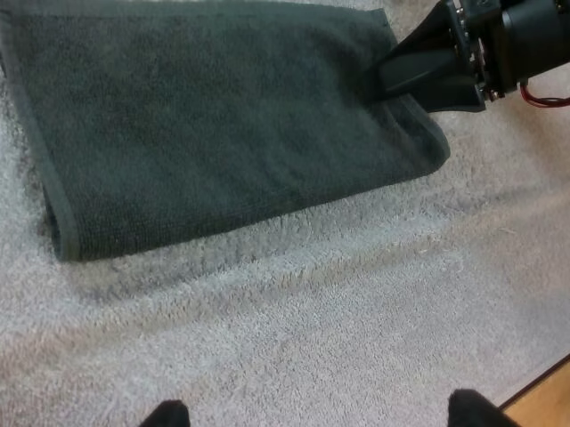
deeper object, the towel at [222, 116] vs the surface at [18, 250]	The towel at [222, 116]
larger camera distance the surface at [374, 82] or the surface at [62, 170]	The surface at [374, 82]
estimated depth of the surface at [300, 369]	34 centimeters
depth offset the surface at [533, 113] relative to the surface at [173, 79]	21 centimeters
distance camera to the surface at [313, 334]	36 centimeters
the surface at [313, 334] / the towel at [222, 116] distance	16 centimeters
